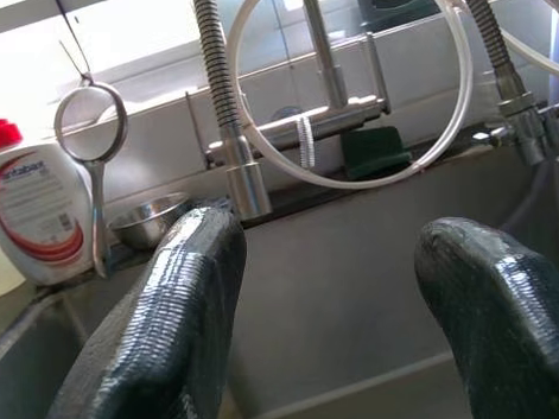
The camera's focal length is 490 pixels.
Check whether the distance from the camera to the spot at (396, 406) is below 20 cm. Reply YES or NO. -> NO
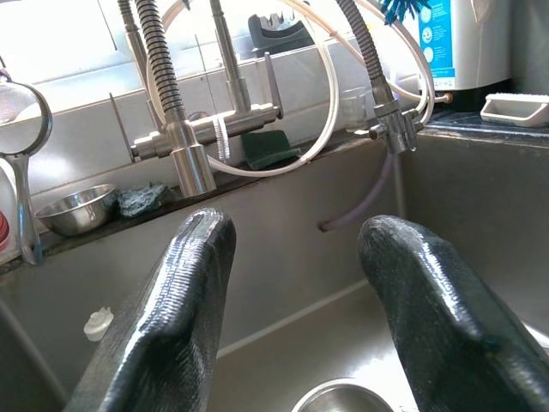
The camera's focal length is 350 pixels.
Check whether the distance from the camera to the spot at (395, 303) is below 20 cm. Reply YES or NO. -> YES
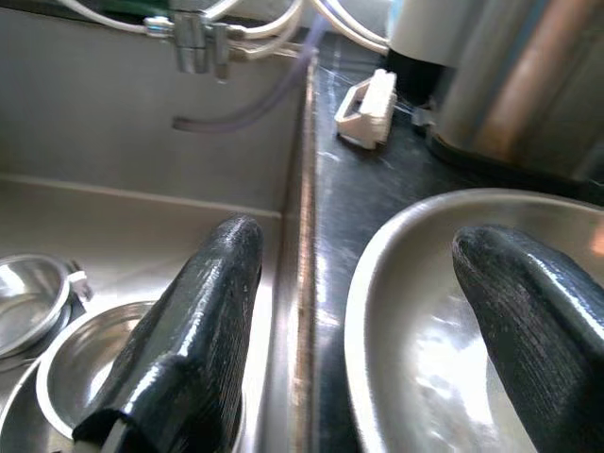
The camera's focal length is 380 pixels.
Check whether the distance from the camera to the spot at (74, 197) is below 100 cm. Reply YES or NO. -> YES
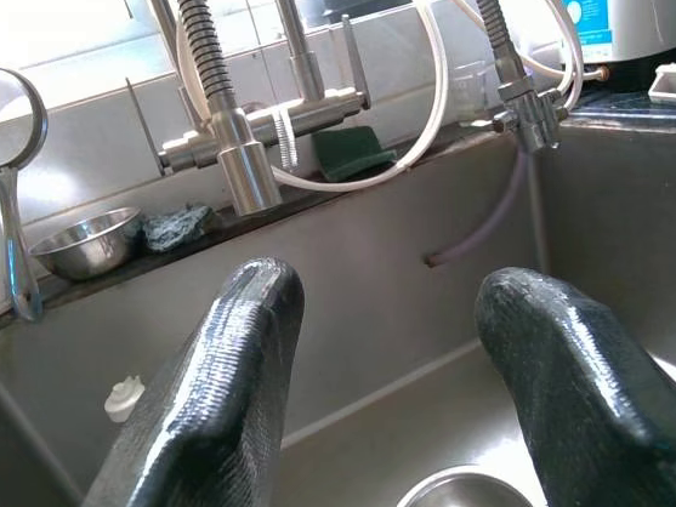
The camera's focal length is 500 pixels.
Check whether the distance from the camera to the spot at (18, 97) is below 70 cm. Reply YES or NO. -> YES
